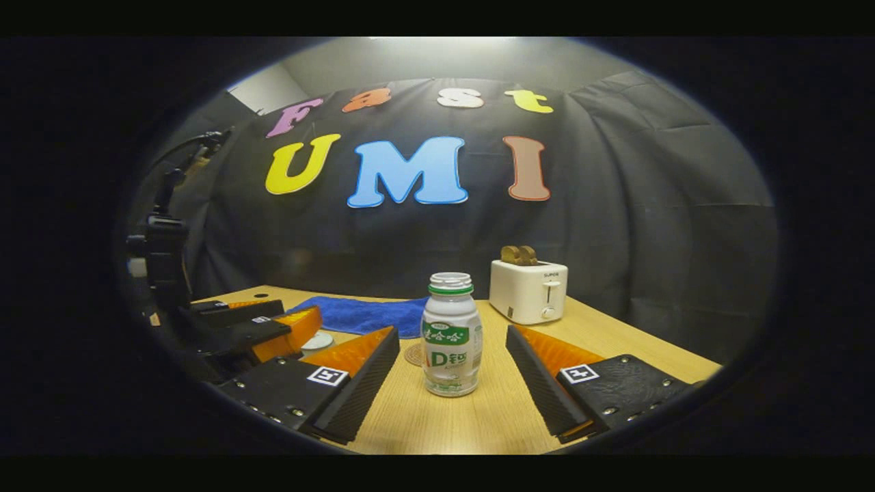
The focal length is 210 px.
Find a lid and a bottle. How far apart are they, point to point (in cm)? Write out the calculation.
Lid: pixel (451, 282), depth: about 18.4 cm
Bottle: pixel (451, 329), depth: about 17.9 cm
Difference in the image plane: about 4.8 cm
Depth difference = 18.4 - 17.9 = 0.5 cm
Total distance = sqrt(difference in the image plane^2 + depth difference^2) = sqrt(4.8^2 + 0.5^2) = 4.8 cm
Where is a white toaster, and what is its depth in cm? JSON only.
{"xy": [527, 288], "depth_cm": 40.6}
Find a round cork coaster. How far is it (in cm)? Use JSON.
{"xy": [414, 350], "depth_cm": 32.4}
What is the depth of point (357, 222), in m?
0.614
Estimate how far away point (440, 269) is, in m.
0.627
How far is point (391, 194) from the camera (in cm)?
59.3
